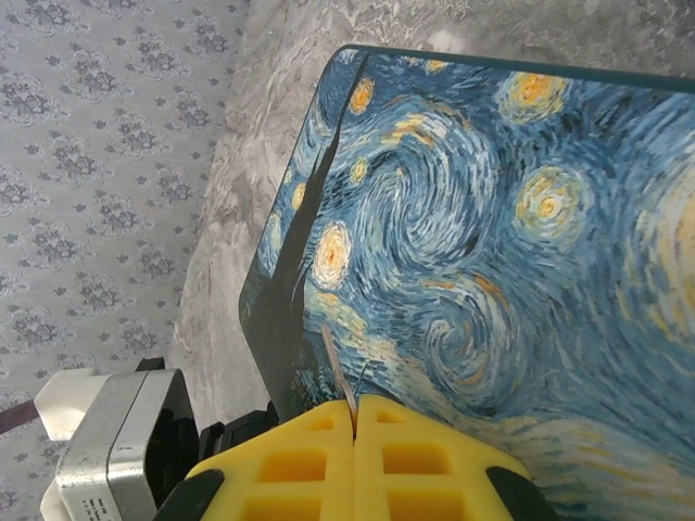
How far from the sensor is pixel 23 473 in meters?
0.557

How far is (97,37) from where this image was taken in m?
0.553

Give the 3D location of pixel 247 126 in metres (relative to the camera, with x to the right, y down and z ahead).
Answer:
(-0.119, -0.155, 0.492)

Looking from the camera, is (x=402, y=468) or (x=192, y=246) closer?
(x=402, y=468)

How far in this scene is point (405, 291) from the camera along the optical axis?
0.111 meters

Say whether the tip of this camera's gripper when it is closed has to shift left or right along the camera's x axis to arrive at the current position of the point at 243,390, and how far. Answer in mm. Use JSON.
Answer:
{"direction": "left", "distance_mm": 91}

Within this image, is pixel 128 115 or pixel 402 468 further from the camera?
pixel 128 115

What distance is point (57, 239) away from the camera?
0.557 meters

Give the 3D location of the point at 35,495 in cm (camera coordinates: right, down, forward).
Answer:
(-42.3, 31.7, 56.7)

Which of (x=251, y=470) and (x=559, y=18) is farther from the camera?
(x=559, y=18)

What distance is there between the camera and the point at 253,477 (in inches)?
2.54

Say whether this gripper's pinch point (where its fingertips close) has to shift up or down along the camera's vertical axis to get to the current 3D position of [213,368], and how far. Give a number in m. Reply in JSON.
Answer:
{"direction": "down", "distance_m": 0.075}

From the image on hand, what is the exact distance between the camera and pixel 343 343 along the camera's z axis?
0.417ft

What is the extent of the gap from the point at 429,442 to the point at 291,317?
3.63 inches

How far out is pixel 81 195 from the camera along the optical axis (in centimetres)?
56.7

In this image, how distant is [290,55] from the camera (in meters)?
0.421

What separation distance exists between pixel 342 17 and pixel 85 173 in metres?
0.424

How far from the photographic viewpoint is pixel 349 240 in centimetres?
13.5

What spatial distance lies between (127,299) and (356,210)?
58.4 centimetres

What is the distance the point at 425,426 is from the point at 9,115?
649mm

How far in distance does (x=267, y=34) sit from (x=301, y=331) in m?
0.460

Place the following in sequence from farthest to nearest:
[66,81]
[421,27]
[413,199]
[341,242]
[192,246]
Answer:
[192,246], [66,81], [421,27], [341,242], [413,199]

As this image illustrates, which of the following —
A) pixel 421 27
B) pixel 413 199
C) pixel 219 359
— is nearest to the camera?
pixel 413 199

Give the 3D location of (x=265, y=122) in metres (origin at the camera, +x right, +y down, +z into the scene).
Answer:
(-0.088, -0.144, 0.441)

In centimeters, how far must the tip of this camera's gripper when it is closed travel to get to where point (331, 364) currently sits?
3.7

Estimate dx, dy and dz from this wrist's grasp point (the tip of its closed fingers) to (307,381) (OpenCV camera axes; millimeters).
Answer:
(-15, 4, 46)
